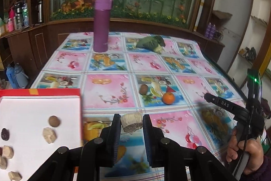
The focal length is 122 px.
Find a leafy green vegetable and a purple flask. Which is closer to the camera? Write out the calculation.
Leafy green vegetable: pixel (150, 43), depth: about 52.3 cm
Purple flask: pixel (101, 24), depth: about 39.7 cm
Depths: 39.7 < 52.3
Answer: purple flask
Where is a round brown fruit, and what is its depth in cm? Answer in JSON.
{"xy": [54, 121], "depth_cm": 18.9}
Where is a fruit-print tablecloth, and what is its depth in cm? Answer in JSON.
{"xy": [109, 90], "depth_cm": 31.2}
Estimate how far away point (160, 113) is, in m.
0.275
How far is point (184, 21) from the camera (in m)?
1.307
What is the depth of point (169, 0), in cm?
116.6
